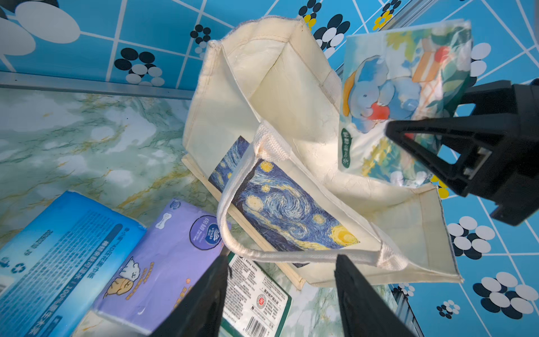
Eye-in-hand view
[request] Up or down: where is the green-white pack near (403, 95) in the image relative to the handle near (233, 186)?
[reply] up
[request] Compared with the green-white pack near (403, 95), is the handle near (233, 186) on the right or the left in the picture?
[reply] left
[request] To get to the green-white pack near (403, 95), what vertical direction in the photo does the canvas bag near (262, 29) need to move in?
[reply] down
